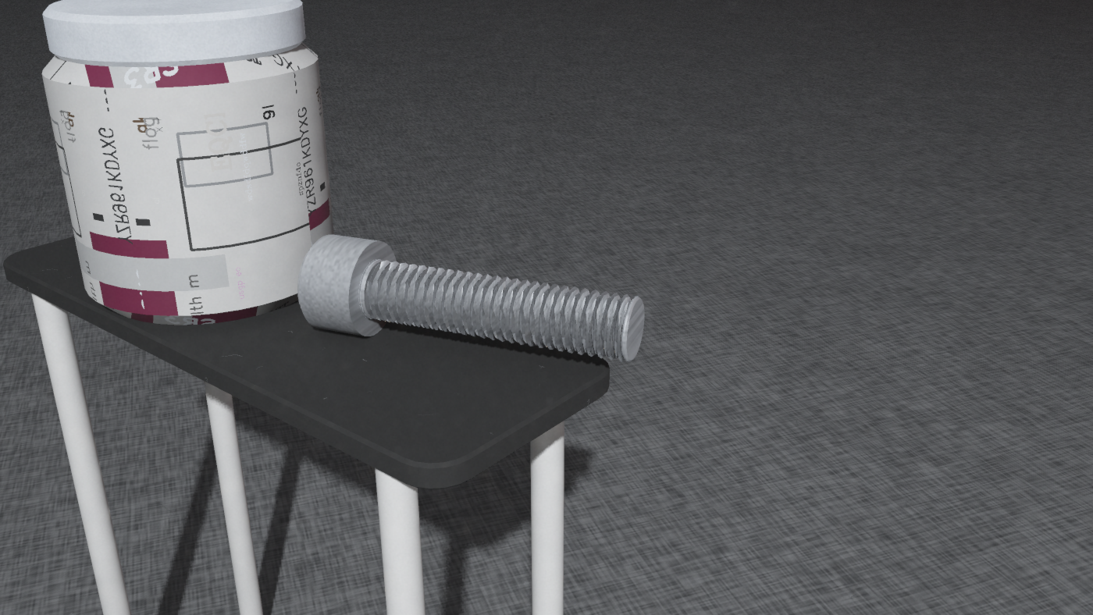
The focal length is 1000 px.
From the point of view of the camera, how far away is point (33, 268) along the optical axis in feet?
1.26

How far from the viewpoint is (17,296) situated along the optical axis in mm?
945

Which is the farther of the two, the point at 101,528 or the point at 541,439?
the point at 101,528

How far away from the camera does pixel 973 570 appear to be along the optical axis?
0.57 m

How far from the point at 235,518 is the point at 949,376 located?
1.843 ft

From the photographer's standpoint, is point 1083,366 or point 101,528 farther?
point 1083,366

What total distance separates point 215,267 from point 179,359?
1.23 inches

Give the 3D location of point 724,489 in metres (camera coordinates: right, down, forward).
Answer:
(0.115, 0.118, 0.648)

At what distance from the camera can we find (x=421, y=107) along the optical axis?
170.1 centimetres

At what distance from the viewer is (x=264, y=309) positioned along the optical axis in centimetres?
33.9

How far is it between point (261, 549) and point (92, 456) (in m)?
0.19

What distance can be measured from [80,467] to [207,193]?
0.17m

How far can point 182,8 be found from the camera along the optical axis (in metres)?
0.31

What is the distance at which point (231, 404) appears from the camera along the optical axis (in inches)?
18.34

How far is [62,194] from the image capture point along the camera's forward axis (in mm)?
1244

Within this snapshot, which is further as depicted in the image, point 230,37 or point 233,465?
point 233,465

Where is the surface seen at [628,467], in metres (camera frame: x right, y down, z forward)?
(0.055, 0.107, 0.673)
